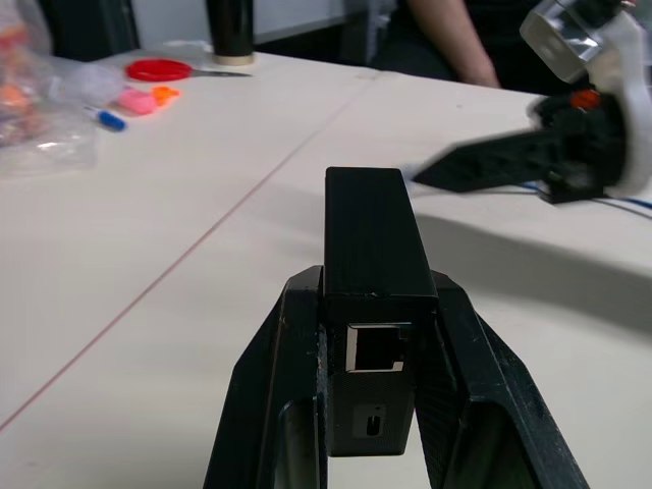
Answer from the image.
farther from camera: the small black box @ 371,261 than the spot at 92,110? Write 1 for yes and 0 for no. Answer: 0
